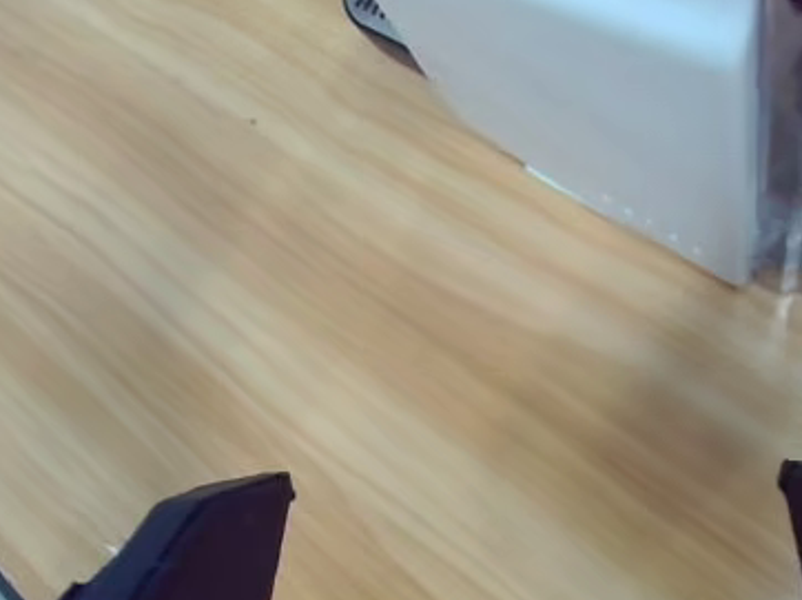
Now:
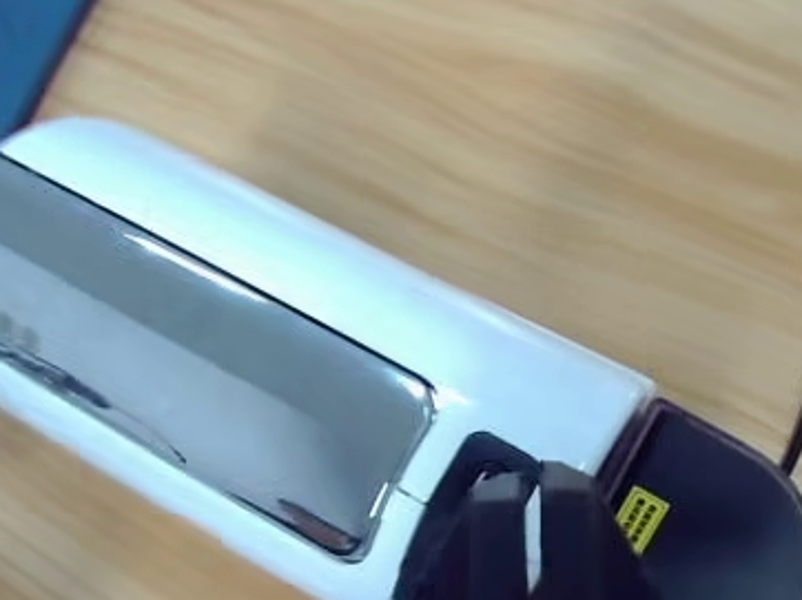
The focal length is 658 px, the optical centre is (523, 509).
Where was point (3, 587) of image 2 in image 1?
[102, 295]
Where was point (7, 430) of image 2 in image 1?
[138, 124]
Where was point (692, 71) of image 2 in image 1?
out of view
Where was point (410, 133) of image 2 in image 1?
out of view
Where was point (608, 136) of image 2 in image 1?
out of view
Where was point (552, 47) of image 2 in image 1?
out of view
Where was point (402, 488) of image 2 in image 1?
out of view
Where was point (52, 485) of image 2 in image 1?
[171, 180]
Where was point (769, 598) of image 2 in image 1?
out of view
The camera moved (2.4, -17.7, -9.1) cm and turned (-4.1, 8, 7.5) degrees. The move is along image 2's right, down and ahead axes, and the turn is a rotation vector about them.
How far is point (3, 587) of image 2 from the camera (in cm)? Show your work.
In image 1: (102, 295)
Lens distortion: small
Without the rotation = (102, 295) rotated by (4.1, -8, -7.5) degrees = (-87, 286)
Disparity in y = 286 - 587 = -301 px
Pixels from centre = 286 - 509 = -223 px
Depth = (focal length * move down - pixels from centre * move ahead) / disparity = (658 * (-17.7) - (-223) * (-9.1)) / (-301) = (-11646.6 - 2029.3) / (-301) = -13675.9 / (-301) = 45.4 cm
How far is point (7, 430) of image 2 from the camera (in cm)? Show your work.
In image 1: (138, 124)
Lens distortion: small
Without the rotation = (138, 124) rotated by (4.1, -8, -7.5) degrees = (-80, 81)
Disparity in y = 81 - 430 = -349 px
Pixels from centre = 81 - 509 = -428 px
Depth = (focal length * move down - pixels from centre * move ahead) / disparity = (658 * (-17.7) - (-428) * (-9.1)) / (-349) = (-11646.6 - 3894.8) / (-349) = -15541.4 / (-349) = 44.5 cm
